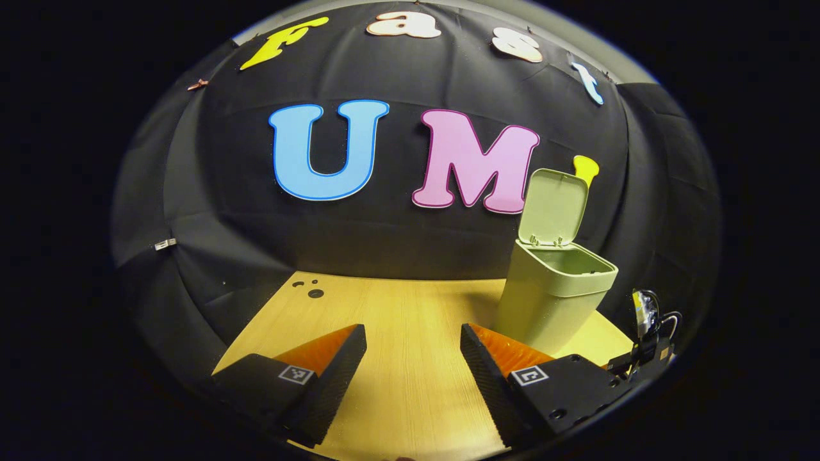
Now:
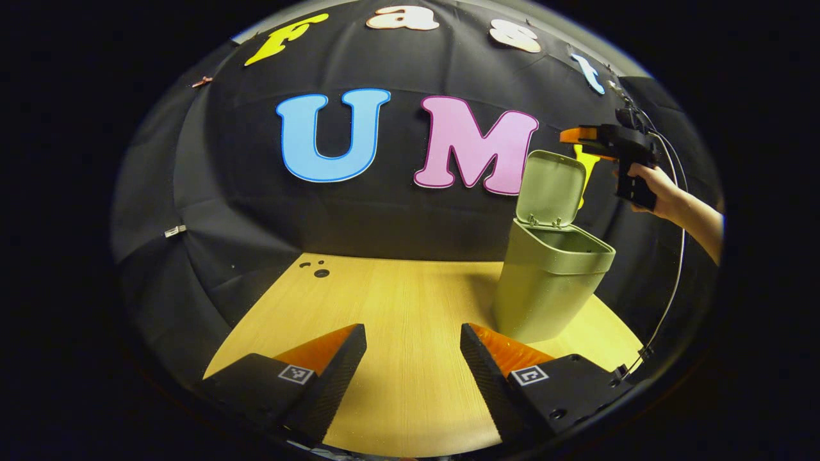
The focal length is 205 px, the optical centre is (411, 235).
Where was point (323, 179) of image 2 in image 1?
[316, 197]
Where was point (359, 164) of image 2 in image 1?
[355, 182]
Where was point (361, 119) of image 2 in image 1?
[358, 133]
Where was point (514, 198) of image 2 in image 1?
[514, 217]
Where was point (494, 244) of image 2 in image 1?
[495, 263]
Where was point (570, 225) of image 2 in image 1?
[571, 244]
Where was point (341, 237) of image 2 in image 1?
[335, 256]
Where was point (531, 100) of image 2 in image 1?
[532, 113]
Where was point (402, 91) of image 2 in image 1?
[401, 103]
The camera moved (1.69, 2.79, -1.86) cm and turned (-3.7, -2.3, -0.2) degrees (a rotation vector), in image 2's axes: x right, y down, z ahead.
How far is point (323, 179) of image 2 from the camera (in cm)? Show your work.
In image 1: (316, 197)
Lens distortion: too large to triangulate
Estimated depth ≈ 51.1 cm
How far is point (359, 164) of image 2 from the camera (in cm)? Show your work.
In image 1: (355, 182)
Lens distortion: too large to triangulate
Estimated depth ≈ 49.6 cm
